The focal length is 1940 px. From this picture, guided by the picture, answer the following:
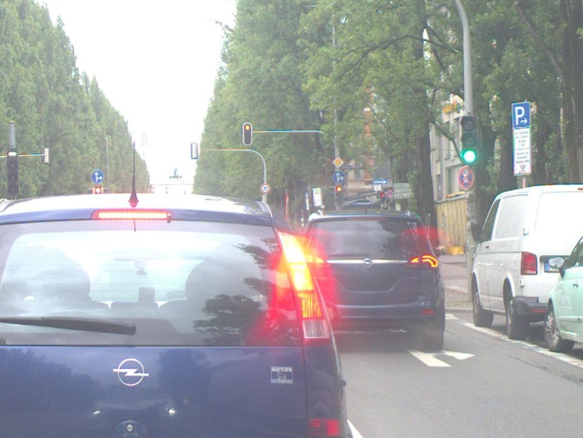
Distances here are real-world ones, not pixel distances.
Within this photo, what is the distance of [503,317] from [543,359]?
6261 mm

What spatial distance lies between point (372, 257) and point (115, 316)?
14950mm

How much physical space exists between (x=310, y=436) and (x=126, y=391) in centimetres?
66

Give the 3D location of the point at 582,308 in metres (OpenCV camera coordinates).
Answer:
(3.19, 0.98, 21.47)

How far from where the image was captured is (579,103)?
47341mm

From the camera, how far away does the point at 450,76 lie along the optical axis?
65.2 meters

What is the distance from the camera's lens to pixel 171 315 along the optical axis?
727 cm

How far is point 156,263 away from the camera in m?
9.92

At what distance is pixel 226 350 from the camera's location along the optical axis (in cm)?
682

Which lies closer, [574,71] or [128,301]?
[128,301]

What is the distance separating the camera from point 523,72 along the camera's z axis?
47772 mm

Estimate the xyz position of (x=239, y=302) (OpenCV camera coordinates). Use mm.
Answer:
(-195, 308, 7264)

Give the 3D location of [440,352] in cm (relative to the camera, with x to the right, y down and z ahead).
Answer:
(171, 152, 2242)

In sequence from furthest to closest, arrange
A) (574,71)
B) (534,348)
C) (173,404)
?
(574,71)
(534,348)
(173,404)

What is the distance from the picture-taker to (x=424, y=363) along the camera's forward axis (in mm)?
20490

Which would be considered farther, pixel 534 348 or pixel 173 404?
pixel 534 348

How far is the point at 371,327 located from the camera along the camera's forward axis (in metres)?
22.5

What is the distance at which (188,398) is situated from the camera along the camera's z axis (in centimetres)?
683

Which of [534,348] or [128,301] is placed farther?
[534,348]

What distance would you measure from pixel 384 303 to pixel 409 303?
29 centimetres

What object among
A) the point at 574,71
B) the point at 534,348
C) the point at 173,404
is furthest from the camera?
the point at 574,71

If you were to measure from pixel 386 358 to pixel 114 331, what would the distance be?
14285 millimetres

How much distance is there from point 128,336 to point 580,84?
40644 mm
